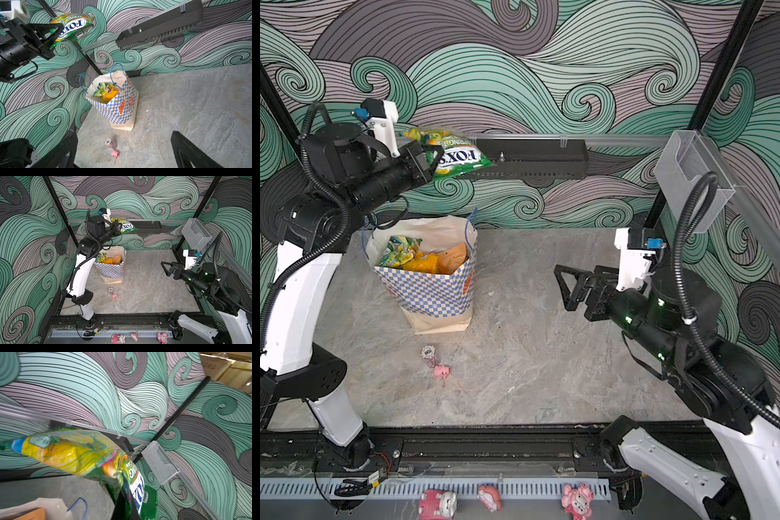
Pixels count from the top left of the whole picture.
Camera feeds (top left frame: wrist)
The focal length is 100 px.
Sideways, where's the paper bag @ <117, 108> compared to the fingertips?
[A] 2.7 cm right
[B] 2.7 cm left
[B] 2.7 cm left
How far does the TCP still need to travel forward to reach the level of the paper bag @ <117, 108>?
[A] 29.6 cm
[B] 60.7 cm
[A] 29.6 cm
